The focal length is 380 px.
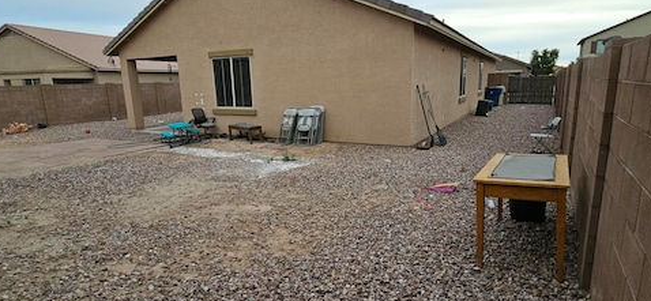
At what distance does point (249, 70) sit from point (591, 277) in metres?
9.35

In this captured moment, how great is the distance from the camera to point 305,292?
2.91 metres

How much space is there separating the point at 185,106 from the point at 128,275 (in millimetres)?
9379

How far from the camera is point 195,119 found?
11188mm

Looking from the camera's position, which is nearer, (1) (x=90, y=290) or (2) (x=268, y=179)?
(1) (x=90, y=290)

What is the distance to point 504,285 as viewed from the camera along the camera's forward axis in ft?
9.32

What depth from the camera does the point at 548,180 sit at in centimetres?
284

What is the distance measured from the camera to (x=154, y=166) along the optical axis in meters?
7.67

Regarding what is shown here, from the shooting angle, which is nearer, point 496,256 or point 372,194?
point 496,256

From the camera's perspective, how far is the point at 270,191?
225 inches

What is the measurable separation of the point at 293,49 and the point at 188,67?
3.87 m

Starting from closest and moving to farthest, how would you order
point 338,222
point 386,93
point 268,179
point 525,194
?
1. point 525,194
2. point 338,222
3. point 268,179
4. point 386,93

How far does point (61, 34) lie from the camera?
22592mm

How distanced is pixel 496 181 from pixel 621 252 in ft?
3.61

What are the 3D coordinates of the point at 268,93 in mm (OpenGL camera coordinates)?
(-1532, 1555, -10255)

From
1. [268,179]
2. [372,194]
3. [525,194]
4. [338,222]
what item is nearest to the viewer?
[525,194]

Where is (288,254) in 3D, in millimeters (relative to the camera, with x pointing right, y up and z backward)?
(-354, -979, -3576)

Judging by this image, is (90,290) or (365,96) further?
(365,96)

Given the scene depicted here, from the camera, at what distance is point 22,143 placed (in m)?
11.3

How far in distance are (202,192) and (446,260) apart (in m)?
3.85

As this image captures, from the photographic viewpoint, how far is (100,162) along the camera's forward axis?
8134 millimetres

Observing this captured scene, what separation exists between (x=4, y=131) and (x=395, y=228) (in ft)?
49.9

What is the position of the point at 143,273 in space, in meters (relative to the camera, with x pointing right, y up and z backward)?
(-1.59, -1.07, -3.33)
